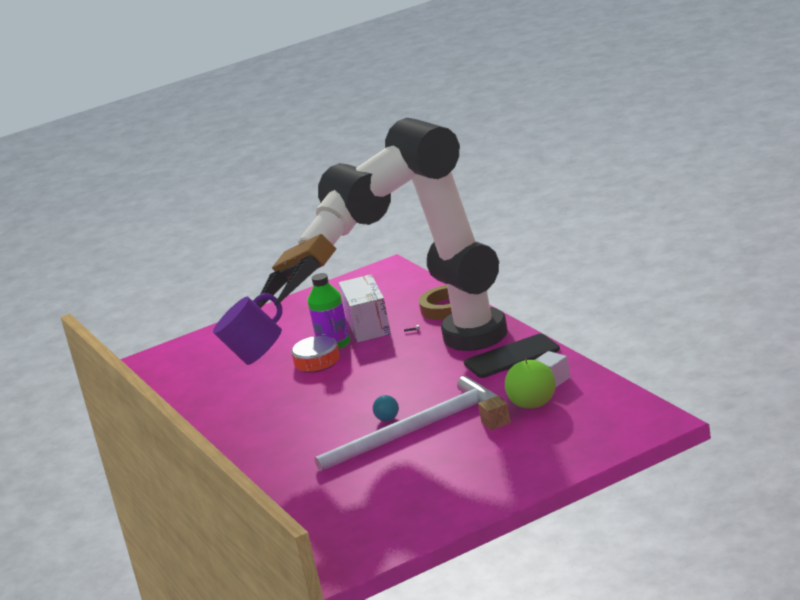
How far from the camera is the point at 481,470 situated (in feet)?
8.67

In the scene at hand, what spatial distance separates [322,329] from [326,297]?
0.207 ft

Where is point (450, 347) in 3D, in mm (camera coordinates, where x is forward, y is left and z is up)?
(3051, -91, -85)

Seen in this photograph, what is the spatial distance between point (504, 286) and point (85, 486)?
1346 millimetres

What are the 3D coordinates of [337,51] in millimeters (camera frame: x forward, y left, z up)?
(7415, 273, 1087)

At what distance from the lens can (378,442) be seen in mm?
2758

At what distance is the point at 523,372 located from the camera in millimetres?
2761

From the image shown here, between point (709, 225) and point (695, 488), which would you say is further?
point (709, 225)

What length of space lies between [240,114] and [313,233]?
402.6 centimetres

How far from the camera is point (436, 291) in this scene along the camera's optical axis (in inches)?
127.63

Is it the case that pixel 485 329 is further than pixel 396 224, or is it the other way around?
pixel 396 224

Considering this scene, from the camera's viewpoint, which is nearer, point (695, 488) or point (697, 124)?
point (695, 488)

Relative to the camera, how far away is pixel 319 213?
2.91 metres

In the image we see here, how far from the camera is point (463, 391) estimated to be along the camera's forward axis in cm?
287.1

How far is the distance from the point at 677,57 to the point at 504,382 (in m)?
3.83

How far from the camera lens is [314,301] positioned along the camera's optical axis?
3105 mm

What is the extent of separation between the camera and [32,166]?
262.96 inches
